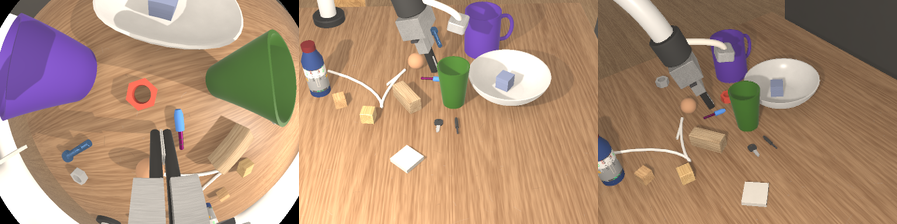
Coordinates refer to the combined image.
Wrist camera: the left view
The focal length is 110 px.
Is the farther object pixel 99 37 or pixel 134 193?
pixel 99 37

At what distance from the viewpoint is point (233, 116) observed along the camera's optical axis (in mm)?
133

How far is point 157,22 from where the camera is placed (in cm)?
10.7

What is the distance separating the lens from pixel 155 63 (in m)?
0.123

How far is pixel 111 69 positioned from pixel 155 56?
60mm

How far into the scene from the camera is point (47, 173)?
4.119 ft

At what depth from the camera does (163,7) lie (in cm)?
8.1

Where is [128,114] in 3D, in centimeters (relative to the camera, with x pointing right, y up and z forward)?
(-2.7, -0.3, 13.7)

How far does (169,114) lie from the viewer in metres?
0.135

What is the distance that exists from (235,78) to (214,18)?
0.115 m

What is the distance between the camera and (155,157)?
0.087m

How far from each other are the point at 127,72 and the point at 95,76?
46mm

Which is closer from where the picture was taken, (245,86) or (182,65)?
(245,86)

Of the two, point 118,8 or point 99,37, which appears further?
point 99,37

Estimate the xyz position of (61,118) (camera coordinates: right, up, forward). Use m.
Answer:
(-0.154, -0.012, 0.142)

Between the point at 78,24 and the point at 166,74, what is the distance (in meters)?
0.176

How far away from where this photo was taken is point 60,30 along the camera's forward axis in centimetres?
10.9
